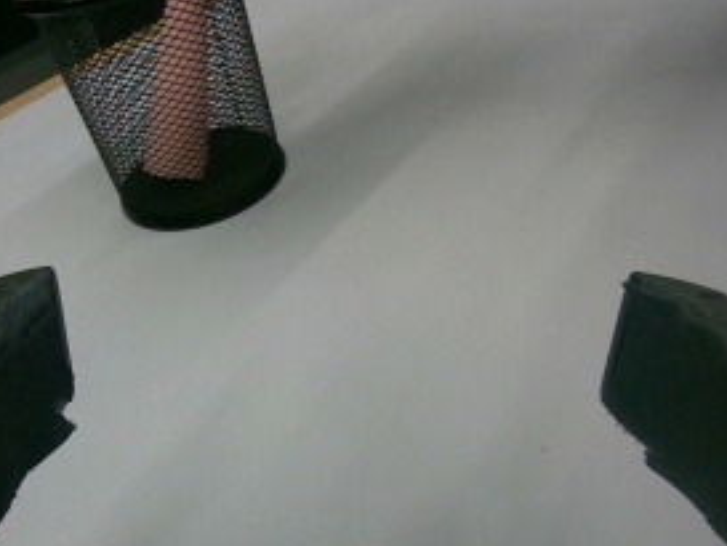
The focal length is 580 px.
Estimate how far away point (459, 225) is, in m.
0.22
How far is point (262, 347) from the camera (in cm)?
19.8
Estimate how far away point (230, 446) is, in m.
0.17
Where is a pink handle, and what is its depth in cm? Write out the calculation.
Pixel: (177, 137)
Endpoints: (155, 87), (206, 87)
Apparent span = 206 - 155 = 51 px
Physical span ≈ 2.1 cm
Distance = focal length · physical span / apparent span = 580 · 2.1 / 51 = 23.9 cm
